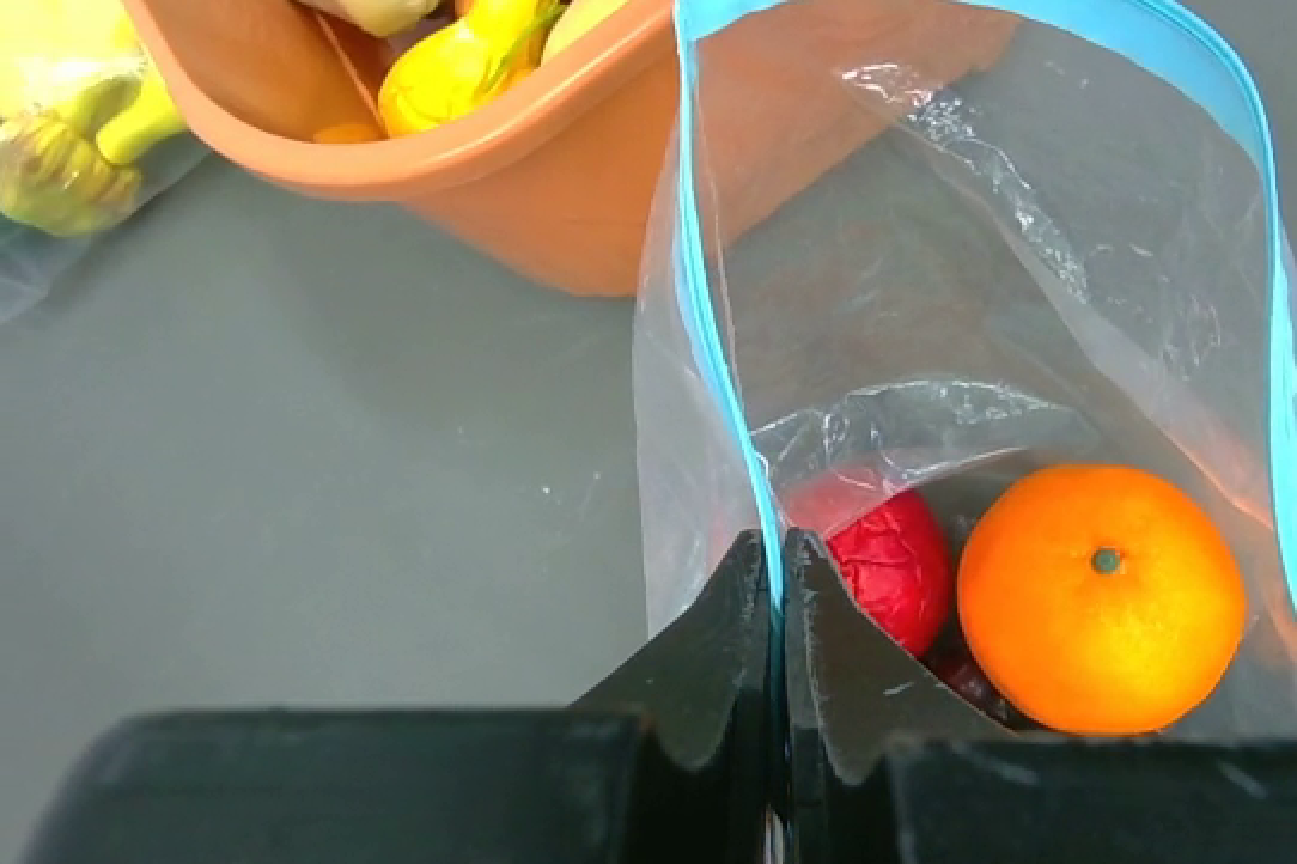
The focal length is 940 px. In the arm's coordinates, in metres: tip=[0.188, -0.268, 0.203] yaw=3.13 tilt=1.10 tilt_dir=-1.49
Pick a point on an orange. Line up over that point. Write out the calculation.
Orange: pixel (1099, 580)
Going straight down, the gripper lands at: (892, 600)
Gap right in the picture ~ 0.060 m
Gap up in the picture ~ 0.001 m
Picture right, in the arm's axes = (cos(yaw), sin(yaw)) = (cos(3.13), sin(3.13)) = (-1.000, 0.012)
Picture up, in the arm's axes = (-sin(yaw), cos(yaw)) = (-0.012, -1.000)
Move = gap right * picture right + gap up * picture up = 0.060 * (-1.000, 0.012) + 0.001 * (-0.012, -1.000) = (-0.060, 0.000) m
New position = tip + move = (0.188, -0.268) + (-0.060, 0.000) = (0.128, -0.268) m
Length of the move = sqrt((-0.060)**2 + 0.000**2) = 0.060 m
Already lined up (within 0.02 m)? 0.060 >= 0.02, so no
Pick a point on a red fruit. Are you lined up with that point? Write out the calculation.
Red fruit: pixel (891, 556)
Going straight down, the gripper lands at: (892, 600)
Gap right in the picture ~ 0.006 m
Gap up in the picture ~ 0.010 m
Picture right, in the arm's axes = (cos(yaw), sin(yaw)) = (cos(3.13), sin(3.13)) = (-1.000, 0.012)
Picture up, in the arm's axes = (-sin(yaw), cos(yaw)) = (-0.012, -1.000)
Move = gap right * picture right + gap up * picture up = 0.006 * (-1.000, 0.012) + 0.010 * (-0.012, -1.000) = (-0.006, -0.010) m
New position = tip + move = (0.188, -0.268) + (-0.006, -0.010) = (0.182, -0.278) m
Length of the move = sqrt((-0.006)**2 + (-0.010)**2) = 0.012 m
Lined up (within 0.02 m)? 0.012 < 0.02, so yes
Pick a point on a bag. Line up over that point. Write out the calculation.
Bag: pixel (1034, 276)
Going straight down, the gripper lands at: (892, 600)
Gap right in the picture ~ 0.055 m
Gap up in the picture ~ 0.111 m
Picture right, in the arm's axes = (cos(yaw), sin(yaw)) = (cos(3.13), sin(3.13)) = (-1.000, 0.012)
Picture up, in the arm's axes = (-sin(yaw), cos(yaw)) = (-0.012, -1.000)
Move = gap right * picture right + gap up * picture up = 0.055 * (-1.000, 0.012) + 0.111 * (-0.012, -1.000) = (-0.056, -0.110) m
New position = tip + move = (0.188, -0.268) + (-0.056, -0.110) = (0.132, -0.378) m
Length of the move = sqrt((-0.056)**2 + (-0.110)**2) = 0.123 m
Already lined up (within 0.02 m)? 0.123 >= 0.02, so no
